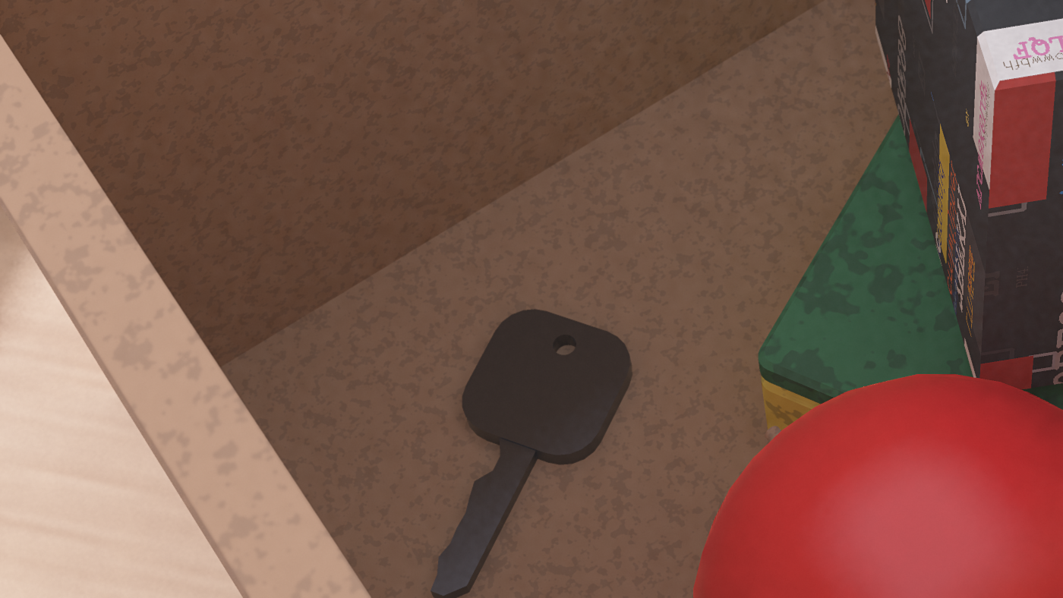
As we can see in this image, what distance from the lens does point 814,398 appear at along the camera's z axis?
1.204 feet

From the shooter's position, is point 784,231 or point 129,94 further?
point 784,231

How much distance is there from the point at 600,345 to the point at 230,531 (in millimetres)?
199

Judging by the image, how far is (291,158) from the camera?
1.261 ft

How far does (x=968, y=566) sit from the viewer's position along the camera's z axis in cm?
29.8

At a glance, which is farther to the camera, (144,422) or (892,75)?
(892,75)

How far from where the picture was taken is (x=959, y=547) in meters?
0.298

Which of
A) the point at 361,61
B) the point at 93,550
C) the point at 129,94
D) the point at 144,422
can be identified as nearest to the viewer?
the point at 144,422

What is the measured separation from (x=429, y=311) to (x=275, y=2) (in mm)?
78

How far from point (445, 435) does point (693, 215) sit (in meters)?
0.059

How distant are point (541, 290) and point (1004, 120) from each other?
128mm

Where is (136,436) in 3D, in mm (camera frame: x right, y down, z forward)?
(-69, 24, 413)

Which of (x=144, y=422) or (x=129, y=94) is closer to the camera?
(x=144, y=422)

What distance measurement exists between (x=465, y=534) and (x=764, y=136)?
0.304 ft

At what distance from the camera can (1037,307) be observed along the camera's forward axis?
1.091ft

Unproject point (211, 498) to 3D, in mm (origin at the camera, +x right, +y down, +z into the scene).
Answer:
(-28, 18, 208)

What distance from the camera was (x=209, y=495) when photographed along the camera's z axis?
208 mm

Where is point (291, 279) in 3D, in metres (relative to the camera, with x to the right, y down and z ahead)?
(-0.041, -0.003, 0.408)

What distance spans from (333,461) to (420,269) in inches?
1.56

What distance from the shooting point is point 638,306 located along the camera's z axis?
408 millimetres

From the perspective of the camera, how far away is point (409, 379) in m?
0.408

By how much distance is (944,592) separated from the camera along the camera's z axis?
29.7 cm

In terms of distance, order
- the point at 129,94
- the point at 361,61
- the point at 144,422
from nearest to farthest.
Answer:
the point at 144,422 < the point at 129,94 < the point at 361,61
